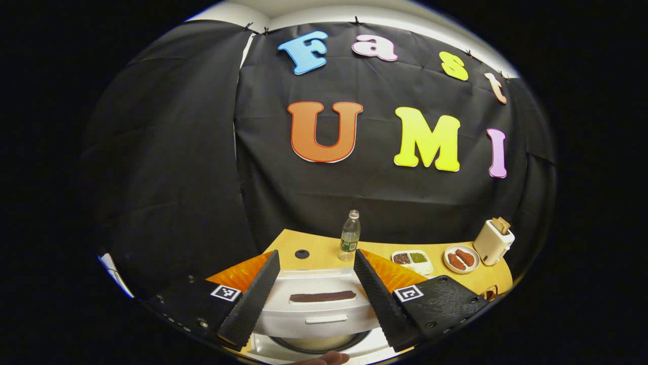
distance from camera to pixel (400, 209) (mm): 661
the small divided tray at (411, 259) camera range (mm): 448
pixel (428, 272) camera range (mm): 366
